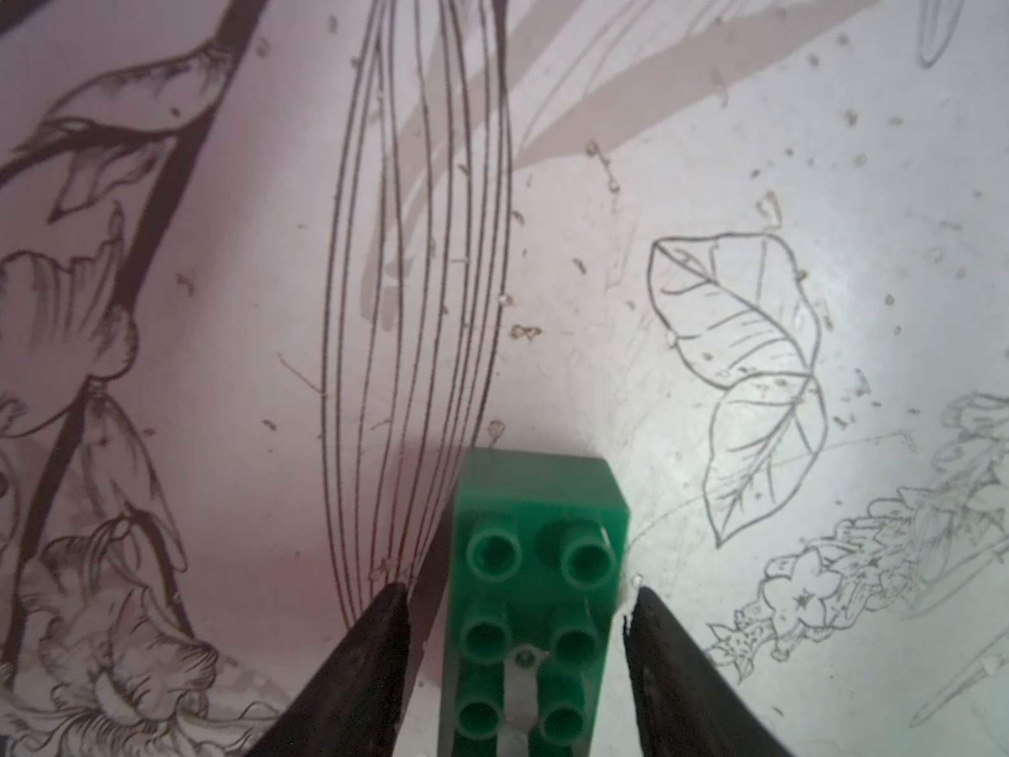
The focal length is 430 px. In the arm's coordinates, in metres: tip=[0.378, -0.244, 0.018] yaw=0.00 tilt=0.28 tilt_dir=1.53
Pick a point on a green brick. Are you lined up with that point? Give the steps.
Green brick: at (531, 588)
Going straight down, the gripper lands at: (522, 611)
Offset right in the image ≈ 0.002 m
Offset up in the image ≈ 0.017 m
Image right, in the arm's axes = (cos(yaw), sin(yaw)) = (cos(0.00), sin(0.00)) = (1.000, 0.000)
Image up, in the arm's axes = (-sin(yaw), cos(yaw)) = (0.000, 1.000)
Move = offset right · image right + offset up · image up = 0.002 · (1.000, 0.000) + 0.017 · (0.000, 1.000) = (0.002, 0.017) m
Goal = tip + move = (0.378, -0.244) + (0.002, 0.017) = (0.380, -0.227) m
Length of the move = √(0.002² + 0.017²) = 0.017 m
Lined up (within 0.02 m)? 0.017 < 0.02, so yes
